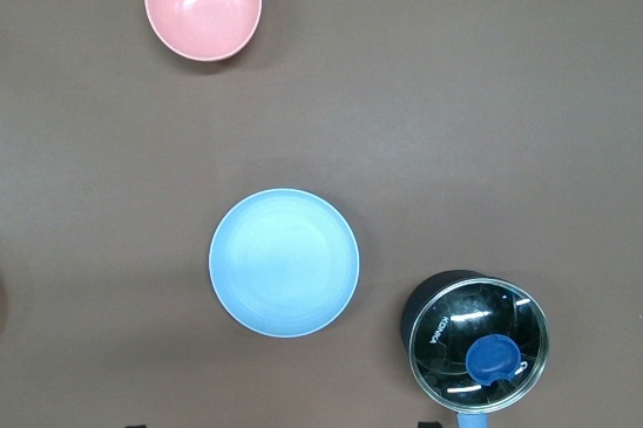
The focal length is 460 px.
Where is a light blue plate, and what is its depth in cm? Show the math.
Pixel: (283, 252)
Opposite edges: (209, 263), (358, 263)
Size in pixels = 358 − 209 = 149 px
True size ≈ 19.9 cm
Depth = focal length × true size ÷ size in pixels = 460 × 19.9 ÷ 149 = 61.4 cm
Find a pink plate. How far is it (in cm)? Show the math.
Pixel: (205, 21)
Opposite edges: (150, 22), (257, 22)
Size in pixels = 257 − 150 = 107 px
True size ≈ 13.0 cm
Depth = focal length × true size ÷ size in pixels = 460 × 13.0 ÷ 107 = 55.9 cm
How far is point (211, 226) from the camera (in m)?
0.620
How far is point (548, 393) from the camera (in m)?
0.653
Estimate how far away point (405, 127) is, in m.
0.597
